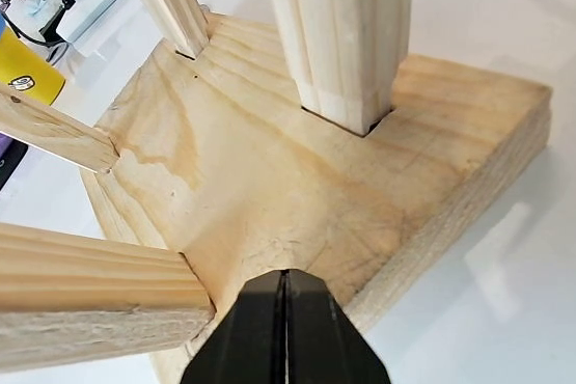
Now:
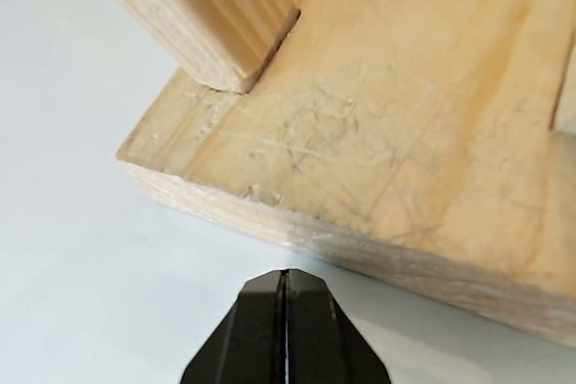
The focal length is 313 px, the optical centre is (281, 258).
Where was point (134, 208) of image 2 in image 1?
hidden
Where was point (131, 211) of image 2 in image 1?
hidden
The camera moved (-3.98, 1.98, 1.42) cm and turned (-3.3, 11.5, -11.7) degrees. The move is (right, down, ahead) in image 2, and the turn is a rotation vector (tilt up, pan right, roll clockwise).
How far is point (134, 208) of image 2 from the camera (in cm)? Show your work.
Match in image 1: hidden, so can't triangulate
Estimated depth ~ 13.8 cm
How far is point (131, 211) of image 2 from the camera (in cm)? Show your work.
Match in image 1: hidden, so can't triangulate
Estimated depth ~ 13.8 cm
